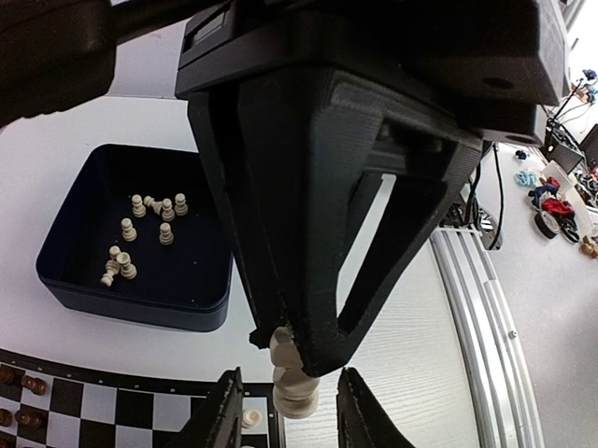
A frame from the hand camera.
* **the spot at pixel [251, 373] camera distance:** 26.7 centimeters
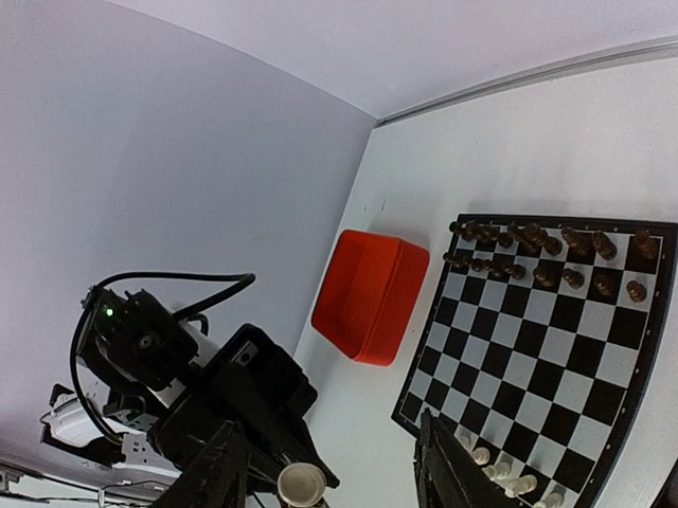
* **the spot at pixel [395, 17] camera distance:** 45.0 centimeters
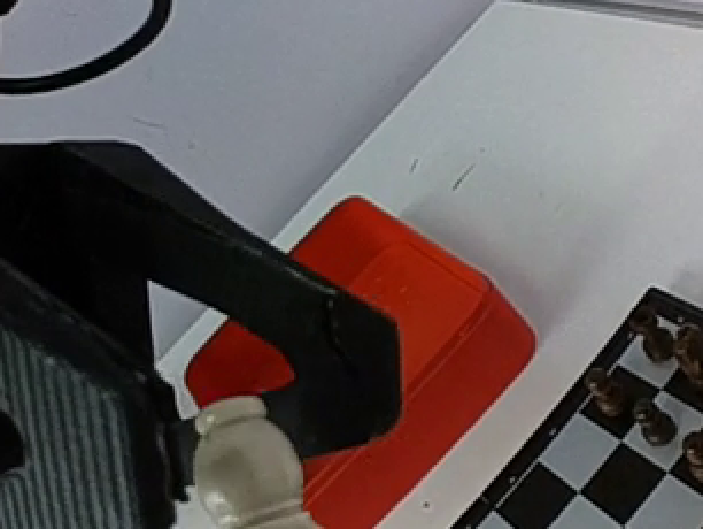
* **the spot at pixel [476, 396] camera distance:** 43.7 centimeters
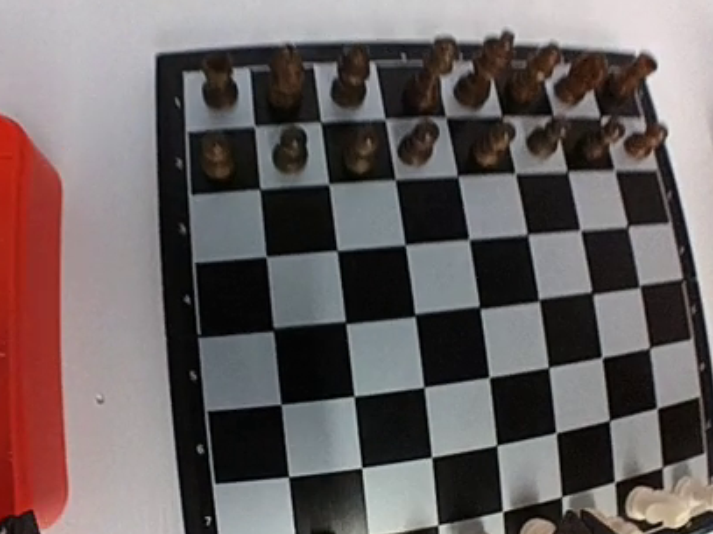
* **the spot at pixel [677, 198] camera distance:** 31.0 centimeters
